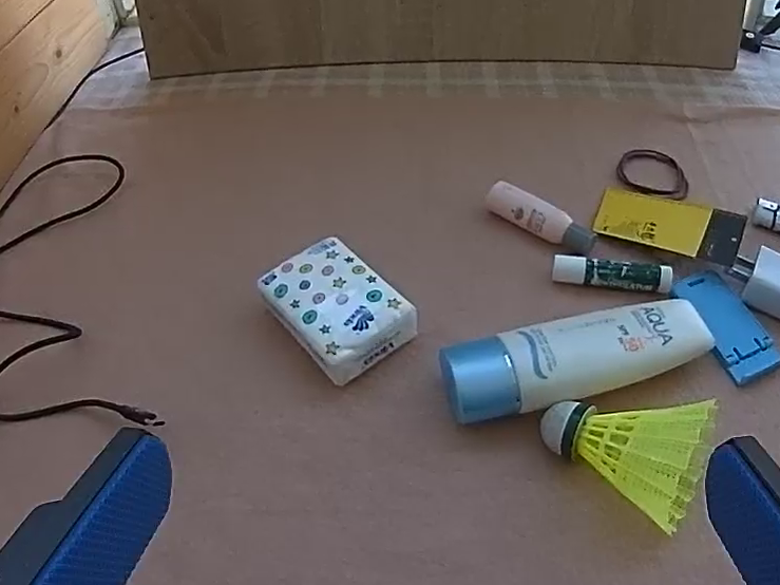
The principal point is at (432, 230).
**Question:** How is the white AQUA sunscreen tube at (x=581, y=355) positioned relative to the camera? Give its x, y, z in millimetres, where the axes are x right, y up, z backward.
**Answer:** (68, -54, -306)

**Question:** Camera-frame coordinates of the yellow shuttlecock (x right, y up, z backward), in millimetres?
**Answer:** (89, -89, -263)

